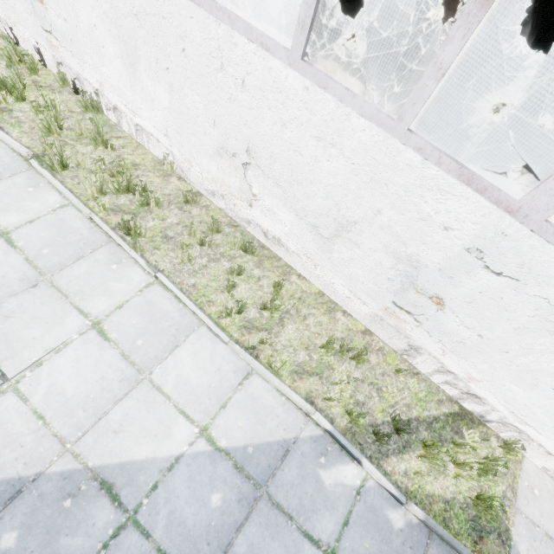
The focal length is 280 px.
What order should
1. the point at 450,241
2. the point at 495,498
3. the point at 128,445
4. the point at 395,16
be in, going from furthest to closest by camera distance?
the point at 395,16 → the point at 495,498 → the point at 128,445 → the point at 450,241

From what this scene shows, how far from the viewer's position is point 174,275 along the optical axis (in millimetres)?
4348

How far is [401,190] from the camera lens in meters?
2.95

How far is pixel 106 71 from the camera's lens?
4.83m

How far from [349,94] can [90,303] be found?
161 inches

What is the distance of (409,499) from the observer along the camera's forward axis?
3.61 metres

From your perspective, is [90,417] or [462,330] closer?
[90,417]

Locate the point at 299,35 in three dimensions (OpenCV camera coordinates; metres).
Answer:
(0.21, -2.34, 2.67)

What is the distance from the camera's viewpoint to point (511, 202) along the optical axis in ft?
8.05

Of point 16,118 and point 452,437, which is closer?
point 452,437

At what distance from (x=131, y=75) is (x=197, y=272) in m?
3.37

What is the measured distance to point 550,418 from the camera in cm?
356

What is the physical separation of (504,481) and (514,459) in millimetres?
432

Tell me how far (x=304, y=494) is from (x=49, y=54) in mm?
9001

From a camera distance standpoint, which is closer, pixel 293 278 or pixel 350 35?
pixel 293 278

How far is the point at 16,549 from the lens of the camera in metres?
2.60

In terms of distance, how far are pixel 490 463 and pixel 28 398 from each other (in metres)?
5.95

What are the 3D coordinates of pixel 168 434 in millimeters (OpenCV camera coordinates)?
(-1303, 1884, 3322)

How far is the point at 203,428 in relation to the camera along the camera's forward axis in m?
3.44

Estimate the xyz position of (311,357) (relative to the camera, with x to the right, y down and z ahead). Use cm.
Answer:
(52, 123, 423)

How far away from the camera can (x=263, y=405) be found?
373 centimetres

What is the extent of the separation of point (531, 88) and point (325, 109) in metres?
6.87

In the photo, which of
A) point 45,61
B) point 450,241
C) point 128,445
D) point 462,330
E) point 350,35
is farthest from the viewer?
point 350,35
